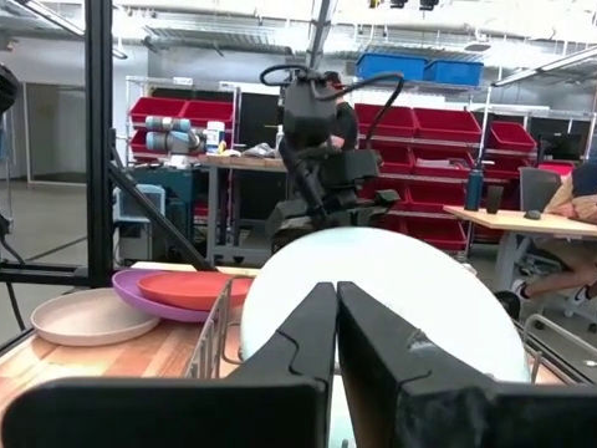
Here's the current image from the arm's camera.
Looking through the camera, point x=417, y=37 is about 14.4 ft away.
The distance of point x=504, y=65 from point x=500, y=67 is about 0.2 ft.
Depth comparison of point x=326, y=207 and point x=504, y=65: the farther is point x=504, y=65.
